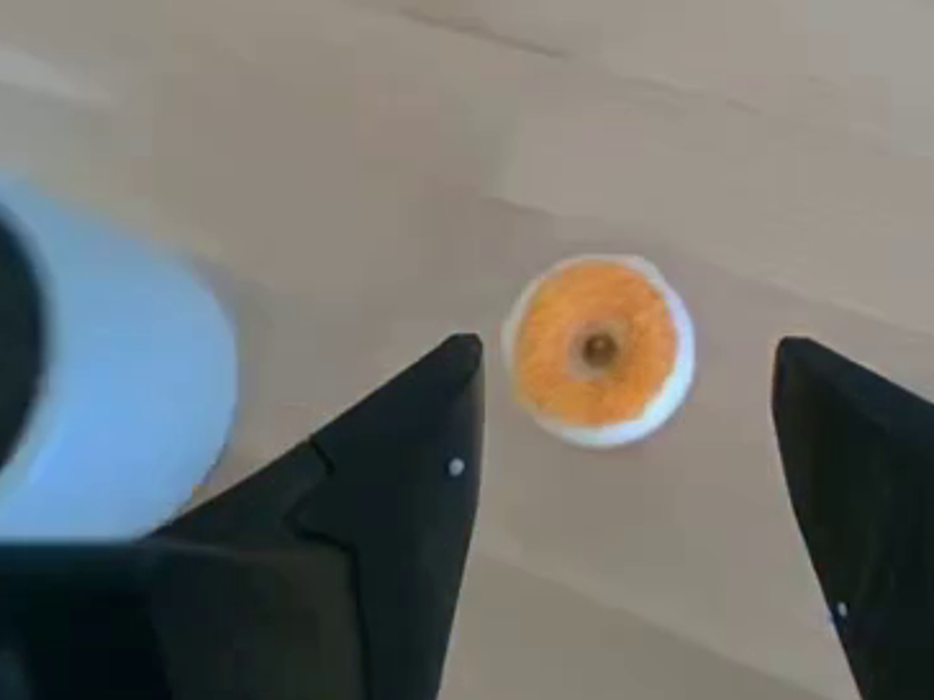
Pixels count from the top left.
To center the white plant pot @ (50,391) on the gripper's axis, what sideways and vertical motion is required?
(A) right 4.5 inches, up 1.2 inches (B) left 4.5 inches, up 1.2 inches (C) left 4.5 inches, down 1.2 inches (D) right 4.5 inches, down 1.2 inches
C
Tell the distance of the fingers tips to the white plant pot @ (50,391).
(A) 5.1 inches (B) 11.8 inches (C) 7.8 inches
A
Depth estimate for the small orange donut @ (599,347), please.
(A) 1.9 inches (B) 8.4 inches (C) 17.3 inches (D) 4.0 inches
B
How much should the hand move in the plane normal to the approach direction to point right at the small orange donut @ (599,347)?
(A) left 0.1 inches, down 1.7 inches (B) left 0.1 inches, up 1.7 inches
A
